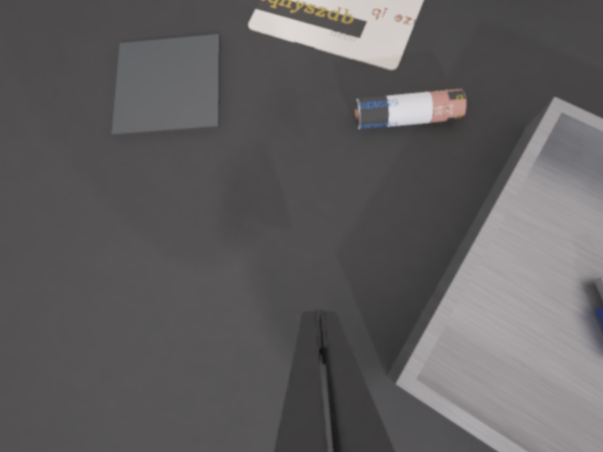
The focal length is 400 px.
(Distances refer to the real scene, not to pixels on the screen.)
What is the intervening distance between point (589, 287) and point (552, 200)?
0.133ft

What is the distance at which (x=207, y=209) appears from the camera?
0.643ft

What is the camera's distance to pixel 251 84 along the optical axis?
0.697 ft

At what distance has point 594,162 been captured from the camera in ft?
0.60

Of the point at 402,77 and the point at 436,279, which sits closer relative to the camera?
the point at 436,279

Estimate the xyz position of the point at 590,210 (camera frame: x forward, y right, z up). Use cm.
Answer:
(17.9, 13.0, 0.7)

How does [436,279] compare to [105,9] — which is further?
[105,9]

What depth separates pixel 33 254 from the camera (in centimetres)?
19.6

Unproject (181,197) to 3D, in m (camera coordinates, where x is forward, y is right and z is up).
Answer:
(0.199, -0.060, 0.014)

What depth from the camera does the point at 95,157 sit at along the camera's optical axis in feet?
0.68

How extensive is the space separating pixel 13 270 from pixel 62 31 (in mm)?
139

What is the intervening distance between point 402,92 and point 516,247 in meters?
0.09

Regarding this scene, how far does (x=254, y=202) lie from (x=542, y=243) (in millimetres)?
133

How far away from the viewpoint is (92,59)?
0.735 feet

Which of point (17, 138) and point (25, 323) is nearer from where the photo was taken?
point (25, 323)

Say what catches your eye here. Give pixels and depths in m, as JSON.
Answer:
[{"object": "battery", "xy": [410, 108], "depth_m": 0.187}, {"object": "card", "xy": [342, 20], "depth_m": 0.218}, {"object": "tile", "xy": [167, 86], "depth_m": 0.212}]

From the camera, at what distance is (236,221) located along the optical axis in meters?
0.19

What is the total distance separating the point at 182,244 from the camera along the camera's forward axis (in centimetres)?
19.2
